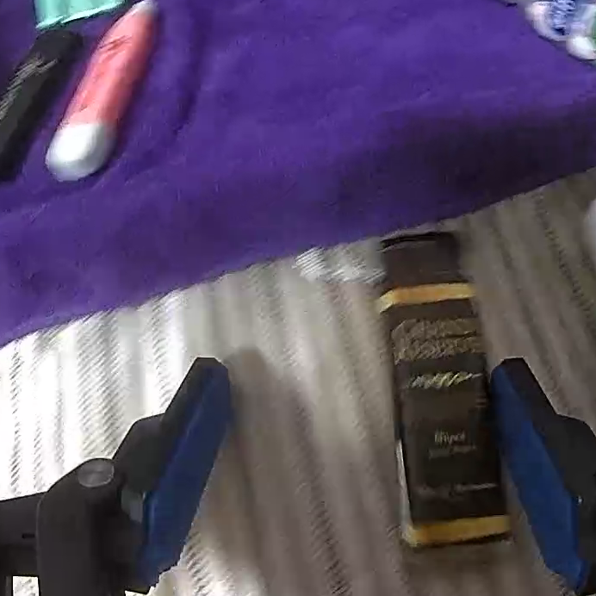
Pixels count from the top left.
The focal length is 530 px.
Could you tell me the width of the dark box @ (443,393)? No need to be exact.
2 centimeters
